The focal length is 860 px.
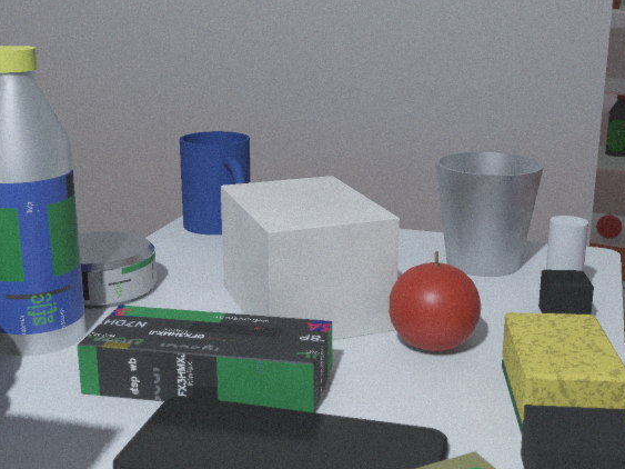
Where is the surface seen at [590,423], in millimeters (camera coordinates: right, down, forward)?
(136, 93, 421)

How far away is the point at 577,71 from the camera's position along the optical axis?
3.044 ft

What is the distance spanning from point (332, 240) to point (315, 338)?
0.08 metres

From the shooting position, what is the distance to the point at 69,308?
56.8 cm

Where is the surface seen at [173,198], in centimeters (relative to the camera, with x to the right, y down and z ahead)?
(-17.4, -4.5, 107.9)

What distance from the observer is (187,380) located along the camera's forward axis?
1.625ft

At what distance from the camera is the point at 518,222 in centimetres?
68.1

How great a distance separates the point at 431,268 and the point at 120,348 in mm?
200

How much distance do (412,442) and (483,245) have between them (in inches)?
10.77

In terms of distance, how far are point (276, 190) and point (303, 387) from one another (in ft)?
0.64

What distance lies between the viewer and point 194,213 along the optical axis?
2.630 ft

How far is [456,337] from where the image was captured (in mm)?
544

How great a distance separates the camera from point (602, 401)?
0.45 metres

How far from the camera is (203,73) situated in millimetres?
1021

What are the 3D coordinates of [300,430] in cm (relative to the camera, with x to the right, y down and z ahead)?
(-0.6, 10.4, 45.6)

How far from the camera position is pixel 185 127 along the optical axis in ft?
3.43
